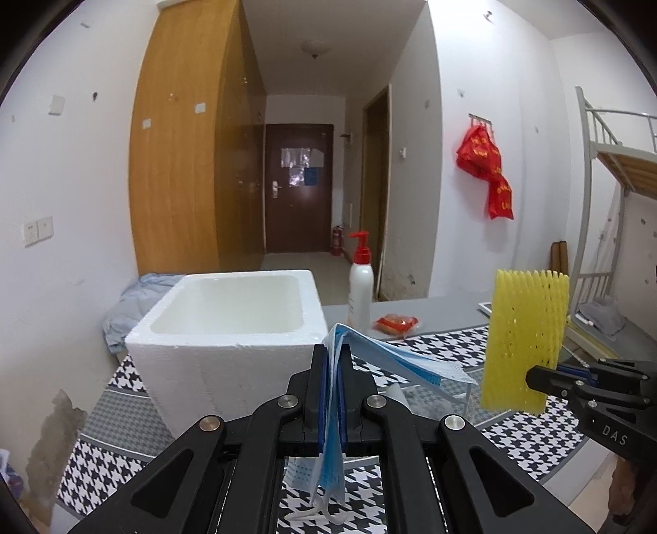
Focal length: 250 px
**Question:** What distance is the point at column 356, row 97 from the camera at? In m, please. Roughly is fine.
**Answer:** ~2.6 m

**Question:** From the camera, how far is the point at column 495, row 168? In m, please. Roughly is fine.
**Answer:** ~1.2 m

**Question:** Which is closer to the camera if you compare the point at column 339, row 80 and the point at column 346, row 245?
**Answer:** the point at column 339, row 80

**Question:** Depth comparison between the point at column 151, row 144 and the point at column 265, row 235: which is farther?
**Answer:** the point at column 265, row 235

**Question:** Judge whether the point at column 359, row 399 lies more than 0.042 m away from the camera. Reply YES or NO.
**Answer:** YES

